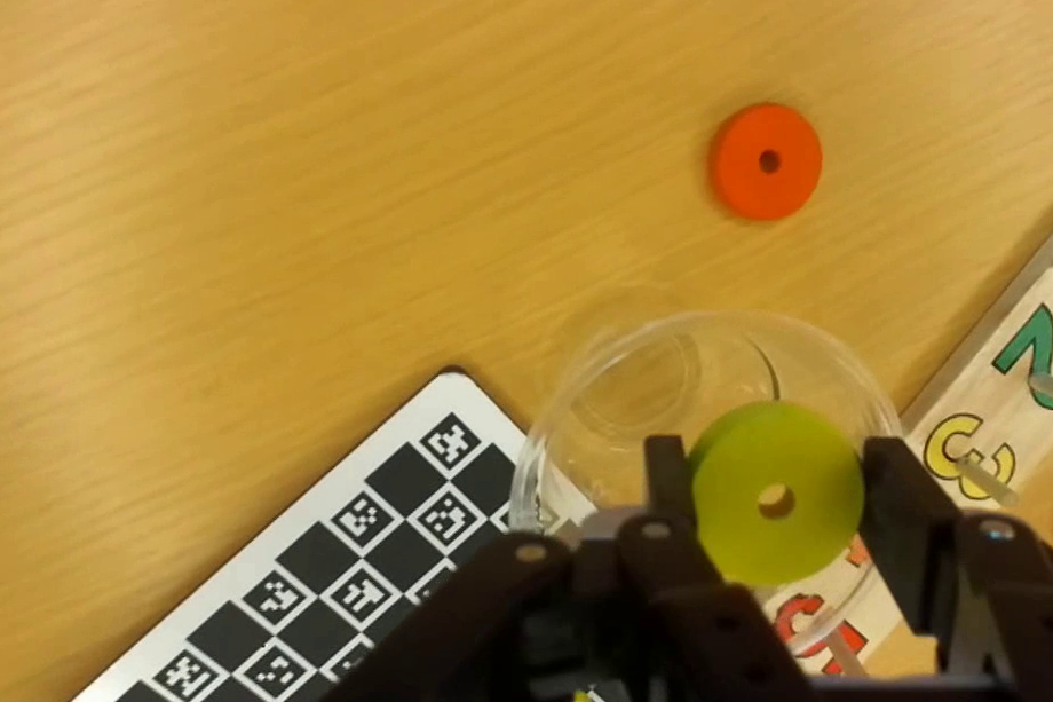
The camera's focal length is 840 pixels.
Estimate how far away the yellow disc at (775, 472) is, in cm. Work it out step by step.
Actual size ~ 3.7 cm
Opposite edges: (767, 401), (789, 583)
Size in the image = sqrt((789 - 767)**2 + (583 - 401)**2) = 183 px
Depth = focal length * actual size / size in the image = 840 * 3.7 / 183 = 17.0 cm
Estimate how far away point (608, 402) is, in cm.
29.1
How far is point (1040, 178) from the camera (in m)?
0.30
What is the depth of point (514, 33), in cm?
25.8
